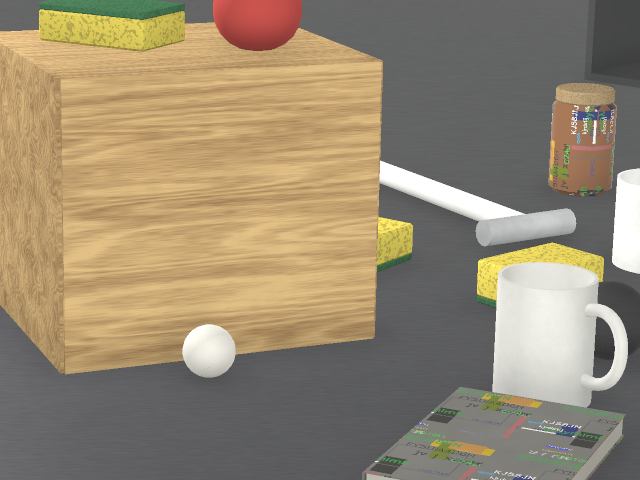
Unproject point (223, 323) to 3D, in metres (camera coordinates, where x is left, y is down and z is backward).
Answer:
(0.080, 0.070, -1.575)

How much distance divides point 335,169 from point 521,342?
0.23 metres

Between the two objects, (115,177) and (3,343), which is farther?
(3,343)

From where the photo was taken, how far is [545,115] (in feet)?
8.52

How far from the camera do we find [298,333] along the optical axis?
160.6cm

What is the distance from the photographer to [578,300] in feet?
4.74

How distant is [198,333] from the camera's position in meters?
1.51

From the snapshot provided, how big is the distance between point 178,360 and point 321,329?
12.9 cm

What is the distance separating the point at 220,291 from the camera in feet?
5.14

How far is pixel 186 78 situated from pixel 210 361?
0.23 m

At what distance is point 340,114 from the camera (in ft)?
5.15

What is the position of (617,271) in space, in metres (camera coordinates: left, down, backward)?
(-0.292, 0.031, -1.855)

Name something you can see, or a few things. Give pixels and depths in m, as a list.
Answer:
- jar [582, 139]: 2.127 m
- ball [209, 351]: 1.506 m

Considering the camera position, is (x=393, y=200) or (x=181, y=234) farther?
(x=393, y=200)

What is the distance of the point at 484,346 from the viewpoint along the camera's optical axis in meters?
1.62

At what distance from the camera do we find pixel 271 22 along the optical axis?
62.02 inches

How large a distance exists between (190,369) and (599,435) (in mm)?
343

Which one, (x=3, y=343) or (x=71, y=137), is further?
(x=3, y=343)
